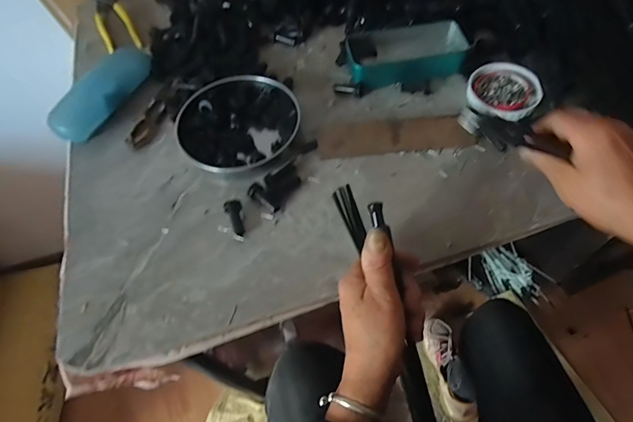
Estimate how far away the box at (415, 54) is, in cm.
50.5
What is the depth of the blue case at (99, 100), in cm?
48.3
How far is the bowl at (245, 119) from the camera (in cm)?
45.4
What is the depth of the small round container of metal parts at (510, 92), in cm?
48.9
